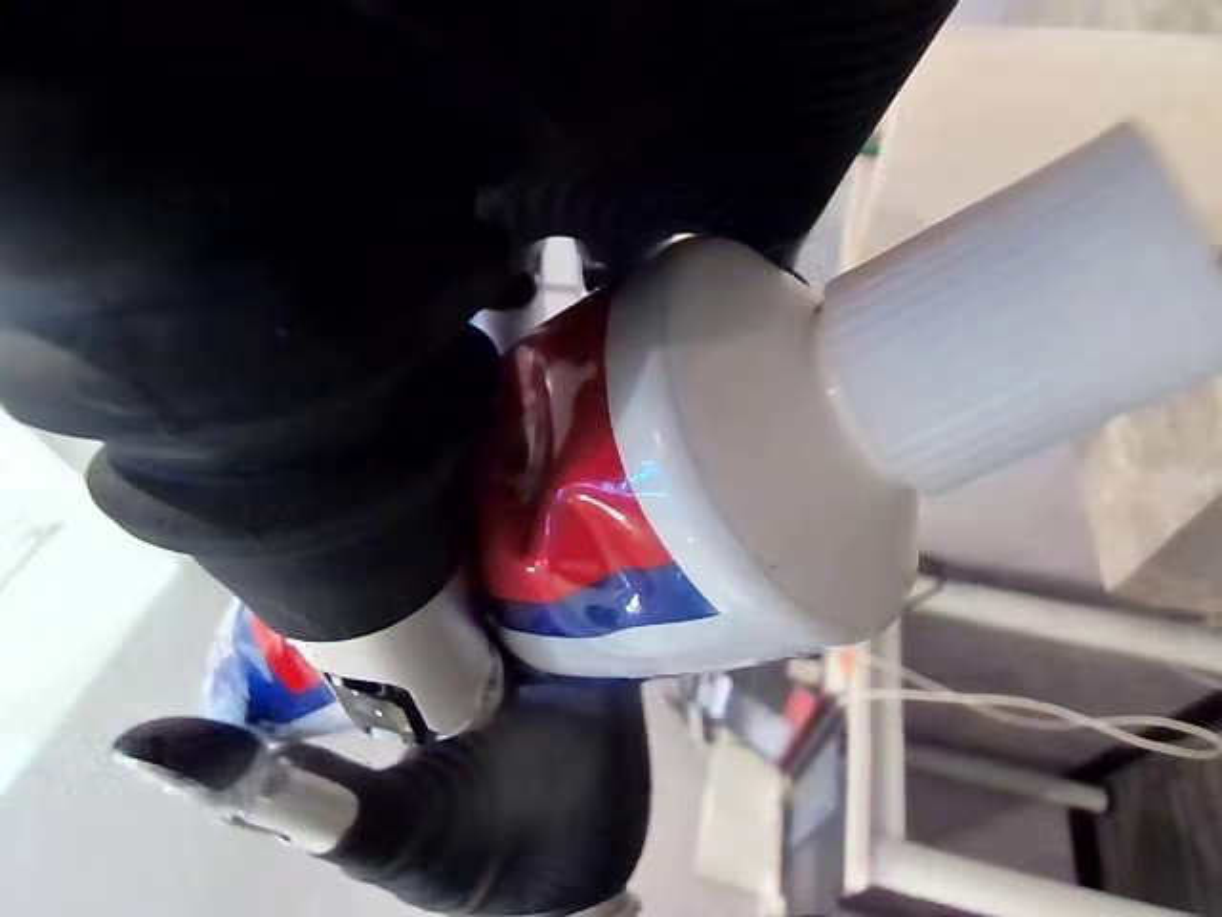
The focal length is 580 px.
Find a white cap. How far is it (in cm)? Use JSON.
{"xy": [1054, 306], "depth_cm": 5.6}
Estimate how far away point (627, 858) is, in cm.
16.7
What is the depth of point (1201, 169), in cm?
18.5
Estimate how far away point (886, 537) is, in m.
0.072
